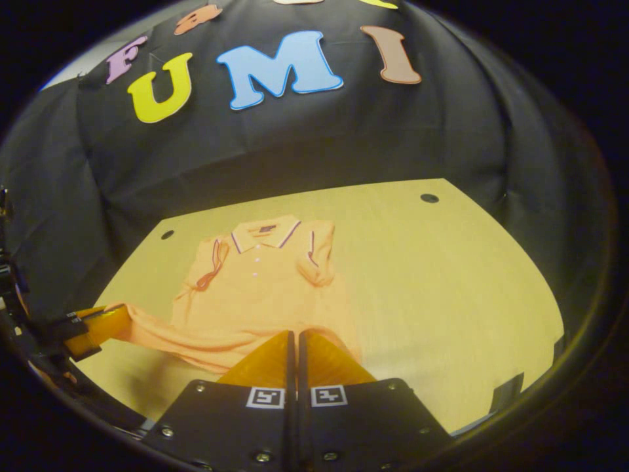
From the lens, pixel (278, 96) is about 472 mm away.
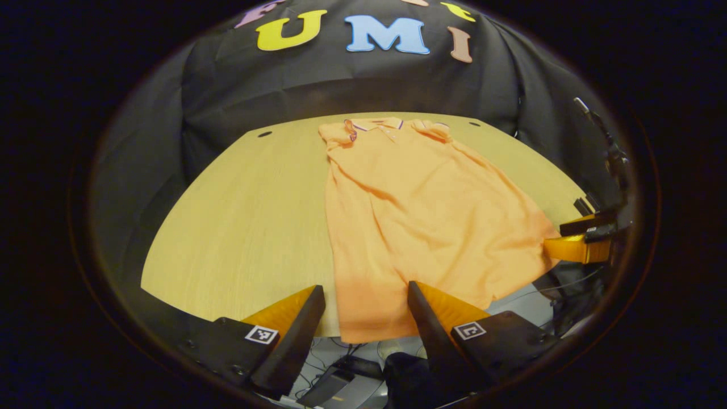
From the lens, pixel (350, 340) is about 118 mm away.
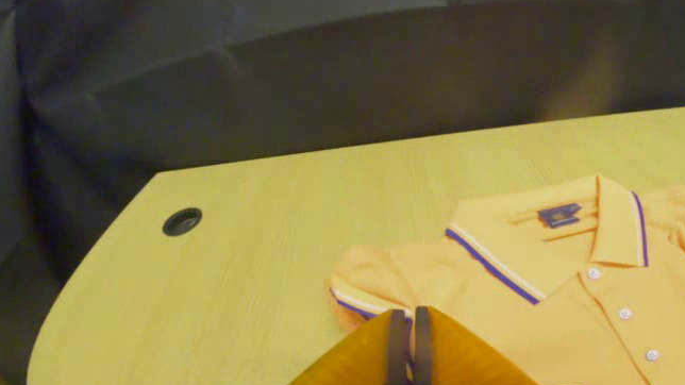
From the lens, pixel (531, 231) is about 234 mm away.
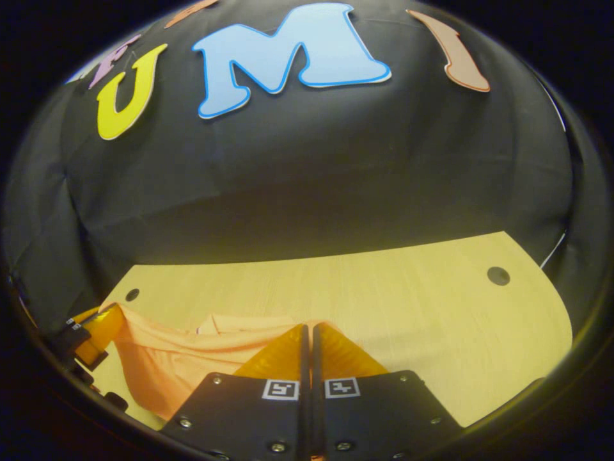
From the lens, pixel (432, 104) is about 239 mm away.
